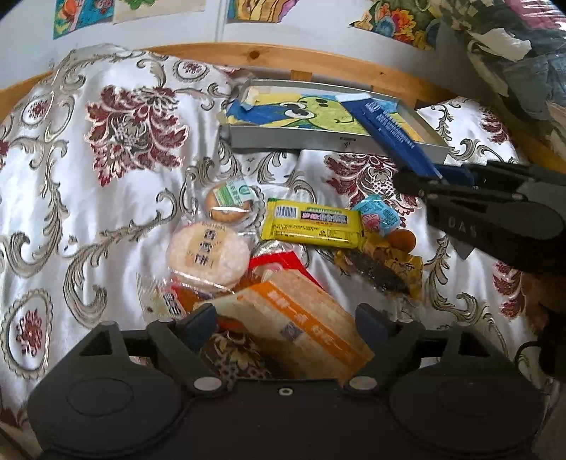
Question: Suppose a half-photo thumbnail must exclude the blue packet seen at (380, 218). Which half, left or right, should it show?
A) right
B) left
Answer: B)

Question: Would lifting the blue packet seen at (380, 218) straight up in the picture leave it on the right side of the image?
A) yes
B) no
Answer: A)

